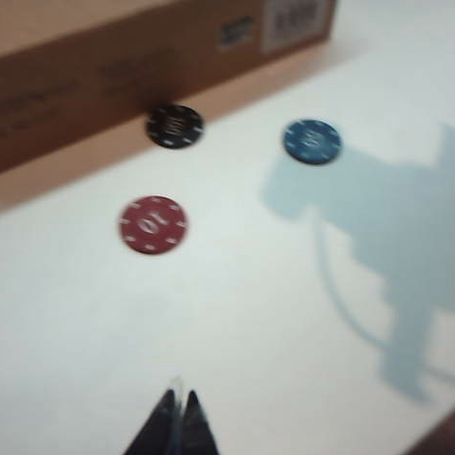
- the blue chip near 313,142 approach depth from fingertips: 21.5 cm
- jaw tips to the red chip near 152,222 forward along the approach axis: 15.3 cm
- Image vertical correction to aim the jaws at the box near 13,79: up
- end effector aim correction toward the black chip near 173,125: left: 2.5 cm, then up: 0.1 cm
- the black chip near 173,125 approach depth from fingertips: 22.3 cm
- the blue chip near 313,142 left-right offset from the gripper axis: right: 6.7 cm
- the red chip near 152,222 left/right of gripper: left
